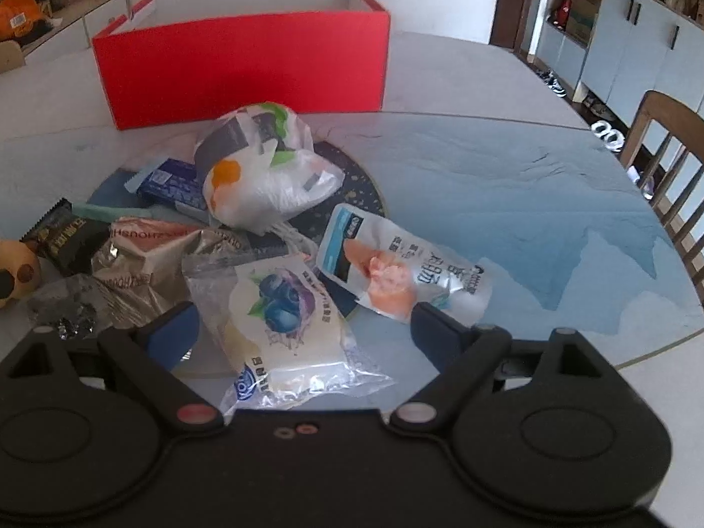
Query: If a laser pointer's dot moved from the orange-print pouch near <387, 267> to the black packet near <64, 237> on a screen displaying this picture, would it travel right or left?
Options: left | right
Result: left
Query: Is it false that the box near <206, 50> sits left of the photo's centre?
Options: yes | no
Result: no
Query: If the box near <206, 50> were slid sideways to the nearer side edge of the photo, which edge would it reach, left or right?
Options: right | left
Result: left
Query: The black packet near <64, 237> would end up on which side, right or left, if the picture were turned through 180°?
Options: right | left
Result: right
